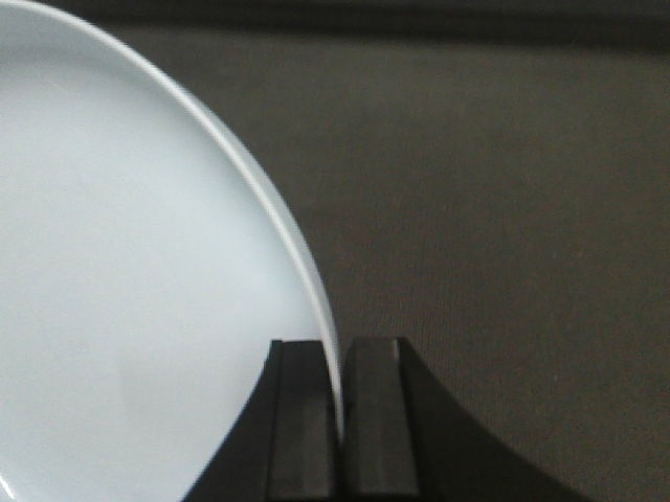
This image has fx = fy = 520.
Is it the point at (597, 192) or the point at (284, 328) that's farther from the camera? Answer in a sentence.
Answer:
Checking the point at (597, 192) against the point at (284, 328), the farther from the camera turns out to be the point at (597, 192).
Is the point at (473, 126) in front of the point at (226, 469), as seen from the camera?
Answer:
No
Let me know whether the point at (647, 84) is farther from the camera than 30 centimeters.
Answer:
Yes
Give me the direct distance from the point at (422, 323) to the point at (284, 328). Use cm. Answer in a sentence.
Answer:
The segment joining the point at (422, 323) and the point at (284, 328) has a length of 28.1 centimeters.
